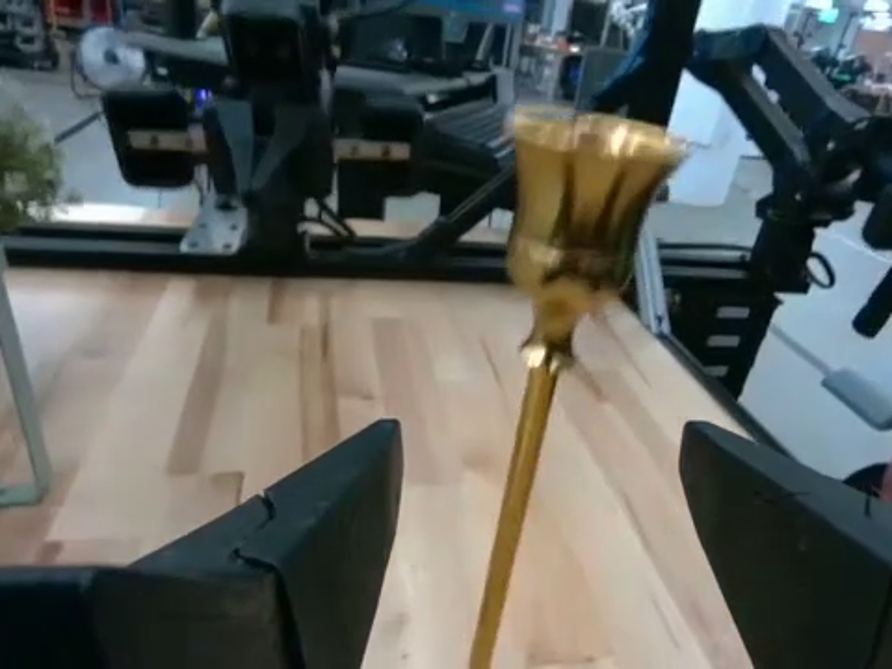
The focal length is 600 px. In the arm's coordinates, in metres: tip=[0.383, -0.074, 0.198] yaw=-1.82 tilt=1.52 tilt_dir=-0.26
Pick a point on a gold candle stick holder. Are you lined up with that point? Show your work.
Gold candle stick holder: at (599, 160)
Going straight down, the gripper lands at: (546, 445)
Offset right in the image ≈ 0.000 m
Offset up in the image ≈ 0.004 m
Image right, in the arm's axes = (cos(yaw), sin(yaw)) = (cos(-1.82), sin(-1.82)) = (-0.247, -0.969)
Image up, in the arm's axes = (-sin(yaw), cos(yaw)) = (0.969, -0.247)
Move = offset right × image right + offset up × image up = 0.000 × (-0.247, -0.969) + 0.004 × (0.969, -0.247) = (0.004, -0.001) m
Target = tip + move = (0.383, -0.074) + (0.004, -0.001) = (0.387, -0.075) m
Distance to move = √(0.004² + (-0.001)²) = 0.004 m
Lined up (within 0.02 m)? 0.004 < 0.02, so yes
